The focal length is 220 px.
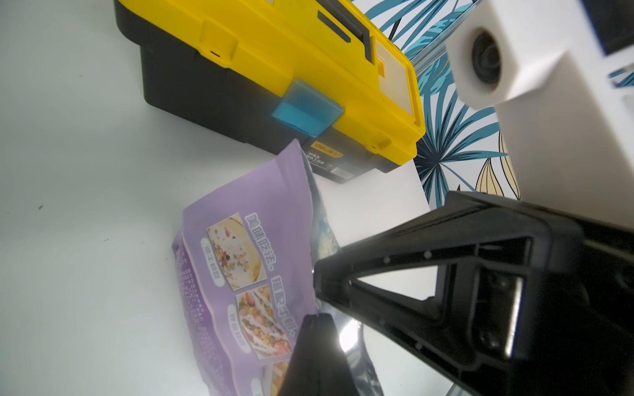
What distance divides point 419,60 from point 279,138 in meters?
0.565

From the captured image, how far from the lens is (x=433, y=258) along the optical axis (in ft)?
0.274

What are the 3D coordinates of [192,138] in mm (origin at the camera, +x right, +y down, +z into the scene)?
(-168, -74, 300)

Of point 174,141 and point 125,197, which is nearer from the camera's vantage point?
point 125,197

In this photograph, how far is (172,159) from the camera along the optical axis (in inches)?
10.92

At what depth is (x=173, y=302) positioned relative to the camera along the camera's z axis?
23.7cm

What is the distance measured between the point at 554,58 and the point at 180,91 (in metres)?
0.298

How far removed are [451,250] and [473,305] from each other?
0.023 m

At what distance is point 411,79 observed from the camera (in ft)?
1.134

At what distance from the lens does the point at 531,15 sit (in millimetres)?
67

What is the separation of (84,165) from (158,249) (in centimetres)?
10.8

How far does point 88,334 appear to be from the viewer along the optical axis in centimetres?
19.6

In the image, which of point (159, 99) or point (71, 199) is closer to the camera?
point (71, 199)

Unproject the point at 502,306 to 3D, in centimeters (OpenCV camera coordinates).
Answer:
(6.6, 3.6, 7.8)

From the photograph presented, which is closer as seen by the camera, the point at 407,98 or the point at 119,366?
the point at 119,366

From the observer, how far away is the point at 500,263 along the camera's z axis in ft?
0.244

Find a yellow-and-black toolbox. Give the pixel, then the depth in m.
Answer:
(274,69), 0.209 m

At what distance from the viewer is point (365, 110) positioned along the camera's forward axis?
26.3cm
